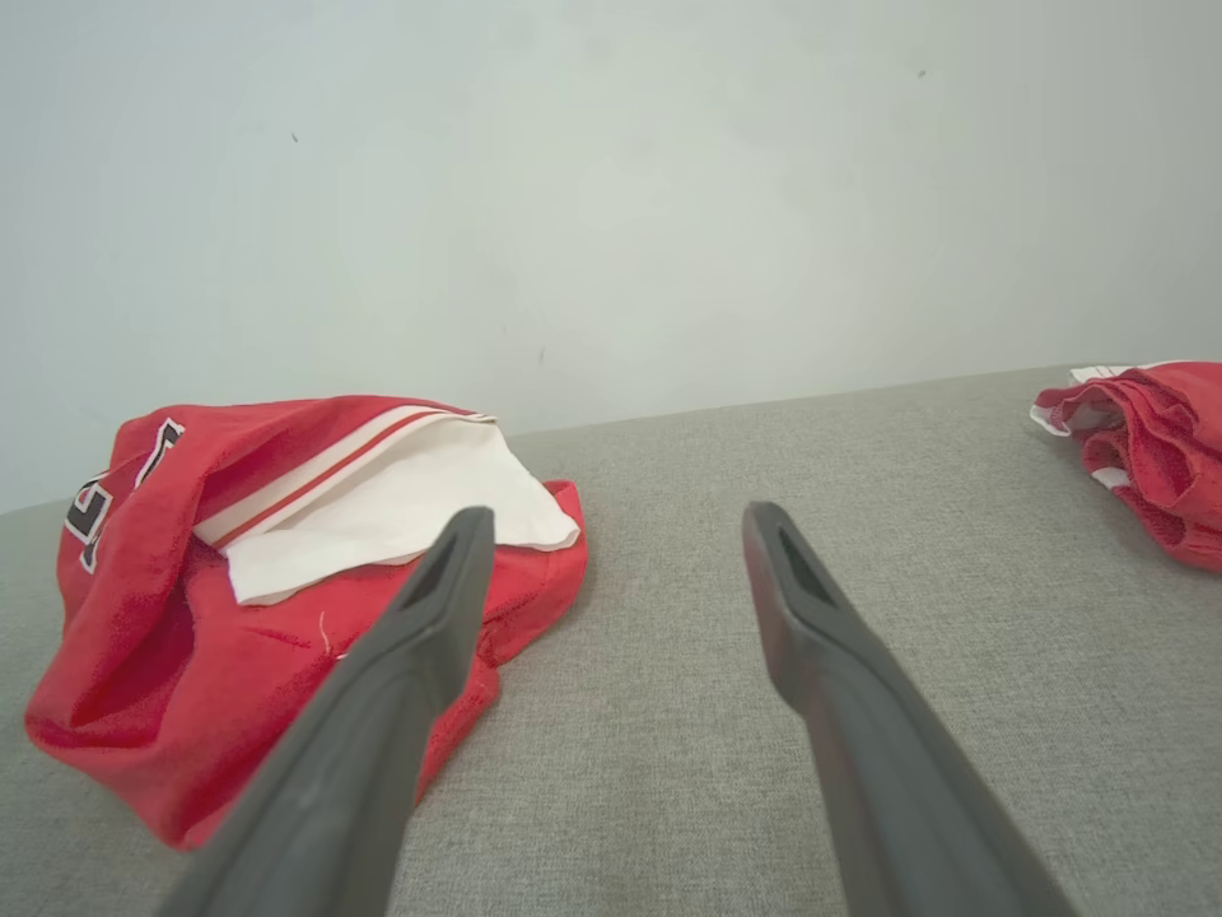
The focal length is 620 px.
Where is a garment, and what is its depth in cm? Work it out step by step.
Location: (251, 498)
Edges: (131, 804), (430, 403)
Apparent size = √((430 - 131)² + (804 - 403)²) = 500 px
True size ≈ 18.0 cm
Distance from the camera = focal length · true size / apparent size = 620 · 18.0 / 500 = 22.3 cm
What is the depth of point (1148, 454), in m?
0.228
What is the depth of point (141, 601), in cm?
20.2
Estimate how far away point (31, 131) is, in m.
0.555
